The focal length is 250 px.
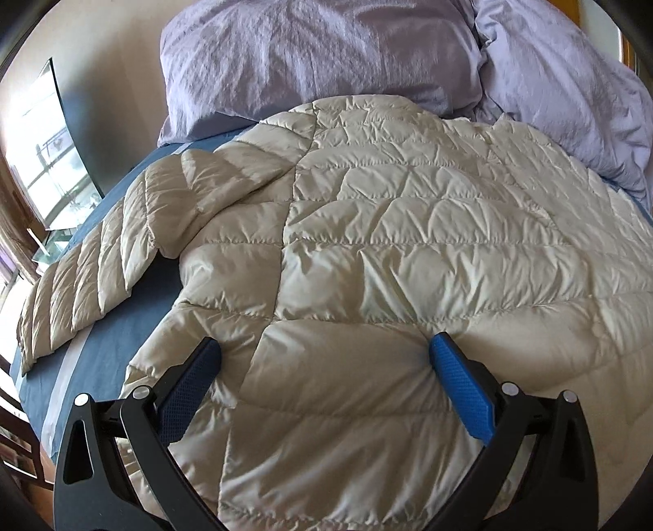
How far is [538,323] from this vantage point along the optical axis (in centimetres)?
8.4

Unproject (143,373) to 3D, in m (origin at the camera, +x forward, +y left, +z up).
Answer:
(0.090, 0.089, -0.052)

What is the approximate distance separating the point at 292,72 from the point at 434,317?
0.348 meters

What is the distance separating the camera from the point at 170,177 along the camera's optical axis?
184 millimetres

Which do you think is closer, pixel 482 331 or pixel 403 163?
pixel 482 331

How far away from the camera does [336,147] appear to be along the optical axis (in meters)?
0.207

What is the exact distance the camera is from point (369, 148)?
0.197m

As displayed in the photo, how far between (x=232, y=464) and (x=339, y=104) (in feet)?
1.097

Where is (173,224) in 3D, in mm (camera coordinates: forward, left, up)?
(143, 101, 28)

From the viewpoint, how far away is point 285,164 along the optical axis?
0.195 m

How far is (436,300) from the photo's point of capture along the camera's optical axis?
0.102 m

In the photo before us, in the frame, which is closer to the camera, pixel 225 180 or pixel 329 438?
pixel 329 438

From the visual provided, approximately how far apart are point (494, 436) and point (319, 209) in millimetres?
142

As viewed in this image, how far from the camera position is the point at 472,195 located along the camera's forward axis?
5.86 inches

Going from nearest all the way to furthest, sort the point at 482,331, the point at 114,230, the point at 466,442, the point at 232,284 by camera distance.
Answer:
the point at 466,442
the point at 482,331
the point at 232,284
the point at 114,230

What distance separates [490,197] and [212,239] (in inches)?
7.43

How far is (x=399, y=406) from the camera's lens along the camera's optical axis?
0.080 meters

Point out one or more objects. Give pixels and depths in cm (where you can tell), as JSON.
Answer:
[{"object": "puffer jacket", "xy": [387, 228], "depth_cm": 13.2}, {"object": "bed", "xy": [106, 204]}]
